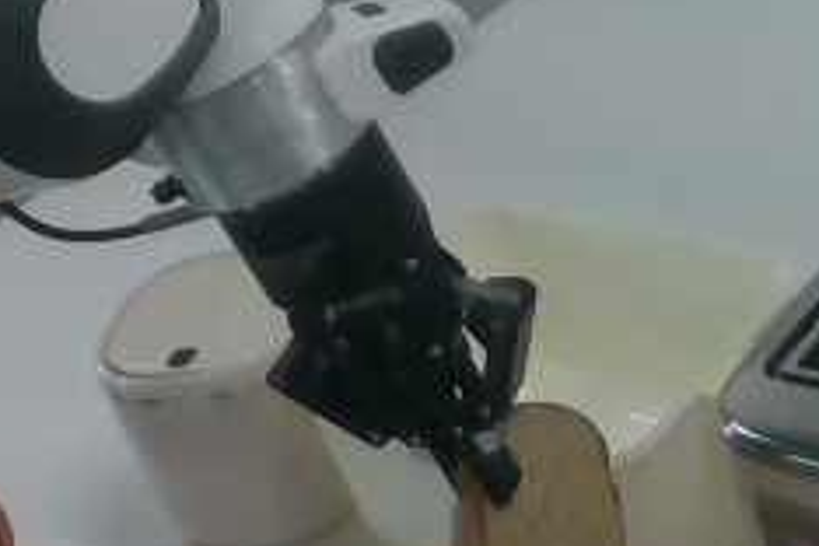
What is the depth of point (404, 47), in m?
0.827
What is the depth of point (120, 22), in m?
0.723
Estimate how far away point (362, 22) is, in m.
0.823
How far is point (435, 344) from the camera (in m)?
0.874
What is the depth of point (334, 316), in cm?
88.0
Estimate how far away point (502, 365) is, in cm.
86.9
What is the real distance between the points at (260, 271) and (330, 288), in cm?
3.1
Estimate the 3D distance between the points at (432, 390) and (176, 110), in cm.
16.4
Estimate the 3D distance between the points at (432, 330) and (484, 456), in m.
0.070
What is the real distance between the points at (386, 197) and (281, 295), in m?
0.058
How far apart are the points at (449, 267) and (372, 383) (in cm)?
6.2
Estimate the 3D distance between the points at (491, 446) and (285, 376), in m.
0.093
